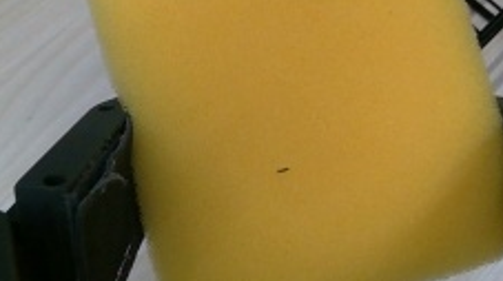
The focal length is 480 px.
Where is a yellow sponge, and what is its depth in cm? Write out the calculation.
Pixel: (289, 40)
Edges: (121, 94), (463, 9)
Size in the image = √((463 - 121)² + (94 - 9)²) = 352 px
Actual size ≈ 6.8 cm
Depth = focal length × actual size / size in the image = 480 × 6.8 / 352 = 9.3 cm
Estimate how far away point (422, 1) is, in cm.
9.0
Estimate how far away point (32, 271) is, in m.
0.069
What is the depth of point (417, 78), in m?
0.088
